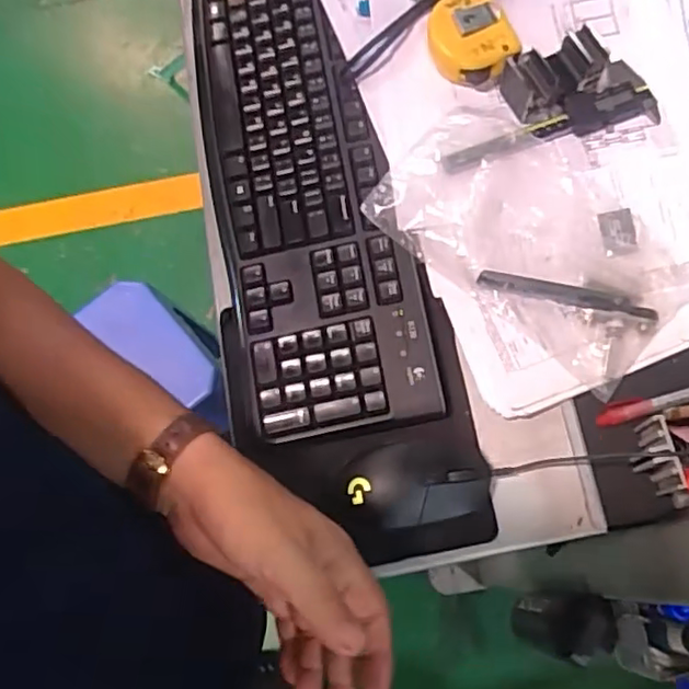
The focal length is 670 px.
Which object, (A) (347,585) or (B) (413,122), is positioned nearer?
(A) (347,585)

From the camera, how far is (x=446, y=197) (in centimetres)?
51.2

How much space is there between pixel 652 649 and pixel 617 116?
480 mm

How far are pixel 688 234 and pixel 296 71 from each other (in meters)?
0.35

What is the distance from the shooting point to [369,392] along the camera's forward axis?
0.49m

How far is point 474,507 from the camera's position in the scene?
1.514 feet

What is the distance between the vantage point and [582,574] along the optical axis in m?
0.68

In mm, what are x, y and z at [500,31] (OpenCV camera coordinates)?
(126, -248, 535)

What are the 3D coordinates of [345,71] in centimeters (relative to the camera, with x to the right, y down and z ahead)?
(0.4, -22.8, 57.6)

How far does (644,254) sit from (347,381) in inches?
9.74

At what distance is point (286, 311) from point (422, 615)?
108.4 centimetres

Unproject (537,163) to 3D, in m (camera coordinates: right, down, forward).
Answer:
(0.152, -0.141, 0.517)

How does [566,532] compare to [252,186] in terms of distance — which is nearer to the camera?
[566,532]

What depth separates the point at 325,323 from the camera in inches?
20.26

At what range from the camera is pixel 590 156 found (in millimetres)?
523

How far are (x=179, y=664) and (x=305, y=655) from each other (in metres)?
0.07

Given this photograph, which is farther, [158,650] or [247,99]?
[247,99]

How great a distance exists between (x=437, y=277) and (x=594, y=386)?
143 millimetres

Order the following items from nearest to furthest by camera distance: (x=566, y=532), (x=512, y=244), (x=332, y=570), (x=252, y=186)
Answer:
(x=332, y=570) → (x=566, y=532) → (x=512, y=244) → (x=252, y=186)

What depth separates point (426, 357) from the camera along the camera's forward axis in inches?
19.45

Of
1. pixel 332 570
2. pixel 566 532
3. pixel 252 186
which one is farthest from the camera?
pixel 252 186

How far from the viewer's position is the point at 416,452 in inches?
18.29

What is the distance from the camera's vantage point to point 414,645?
139.9 centimetres
